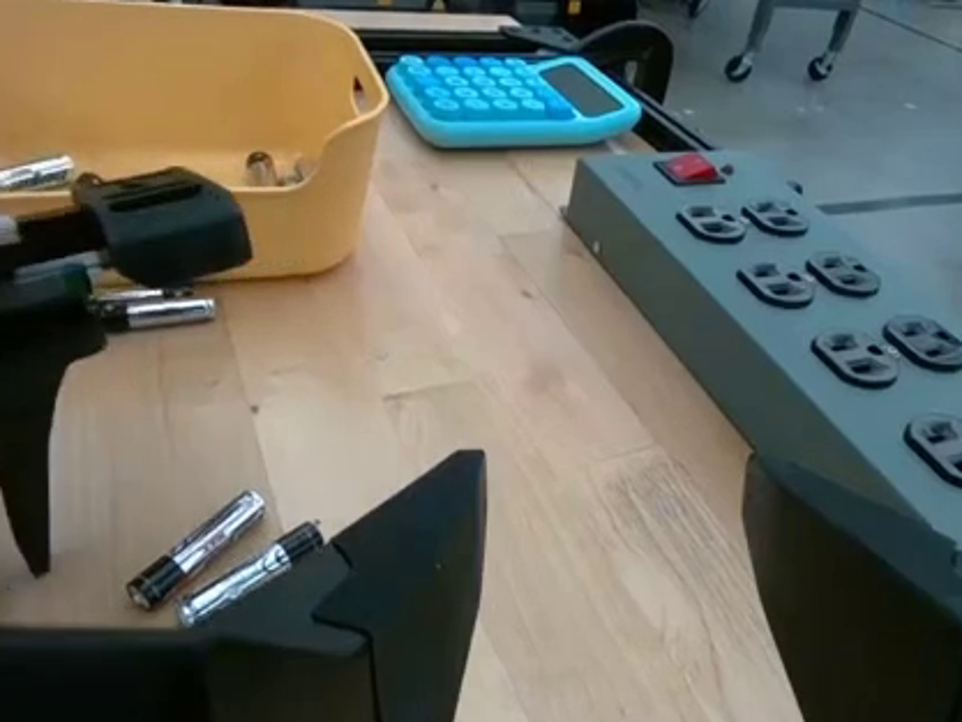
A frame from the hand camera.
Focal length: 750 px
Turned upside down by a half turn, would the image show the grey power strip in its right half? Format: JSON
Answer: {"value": "no"}
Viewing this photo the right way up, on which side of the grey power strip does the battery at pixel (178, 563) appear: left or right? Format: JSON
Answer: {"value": "left"}
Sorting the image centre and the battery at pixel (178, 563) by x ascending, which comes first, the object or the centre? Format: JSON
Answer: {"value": "the object"}
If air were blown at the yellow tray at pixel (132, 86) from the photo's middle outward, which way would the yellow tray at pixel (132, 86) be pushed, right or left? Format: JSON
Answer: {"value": "left"}
